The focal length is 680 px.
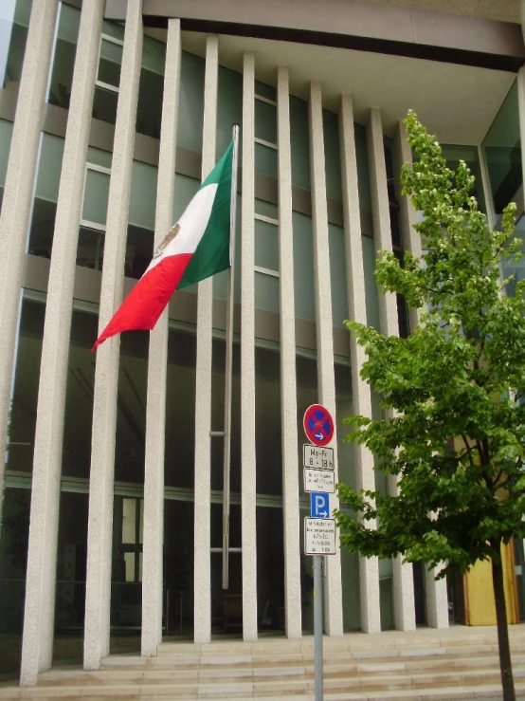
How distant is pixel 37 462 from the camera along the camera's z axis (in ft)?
37.7

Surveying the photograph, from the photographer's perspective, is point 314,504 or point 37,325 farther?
point 37,325

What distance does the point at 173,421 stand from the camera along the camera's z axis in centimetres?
1359

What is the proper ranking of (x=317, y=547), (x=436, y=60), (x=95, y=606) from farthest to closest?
(x=436, y=60) → (x=95, y=606) → (x=317, y=547)

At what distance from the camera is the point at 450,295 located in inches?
368

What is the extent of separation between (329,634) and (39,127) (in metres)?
11.5

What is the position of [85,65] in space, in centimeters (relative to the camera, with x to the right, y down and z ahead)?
(-361, -581, 1395)

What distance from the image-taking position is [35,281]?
12742mm

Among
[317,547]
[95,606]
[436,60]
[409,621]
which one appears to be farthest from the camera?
[436,60]

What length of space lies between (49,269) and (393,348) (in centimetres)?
690

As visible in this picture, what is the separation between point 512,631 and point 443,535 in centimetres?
749

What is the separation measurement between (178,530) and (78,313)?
4616 millimetres

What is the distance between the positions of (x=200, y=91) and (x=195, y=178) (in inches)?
93.8

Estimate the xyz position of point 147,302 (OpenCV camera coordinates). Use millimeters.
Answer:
(-1933, -811, 11445)

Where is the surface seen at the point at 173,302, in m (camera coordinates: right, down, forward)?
(-1.78, -0.97, 13.70)

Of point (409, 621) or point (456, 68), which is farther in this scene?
point (456, 68)

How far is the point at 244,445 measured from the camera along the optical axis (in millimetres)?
13125

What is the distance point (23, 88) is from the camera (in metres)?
13.5

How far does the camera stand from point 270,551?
13.6 meters

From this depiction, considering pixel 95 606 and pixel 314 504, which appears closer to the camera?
pixel 314 504

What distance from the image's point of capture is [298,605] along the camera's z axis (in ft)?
42.2

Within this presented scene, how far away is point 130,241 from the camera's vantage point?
14031mm

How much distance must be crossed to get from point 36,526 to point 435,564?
6.60m
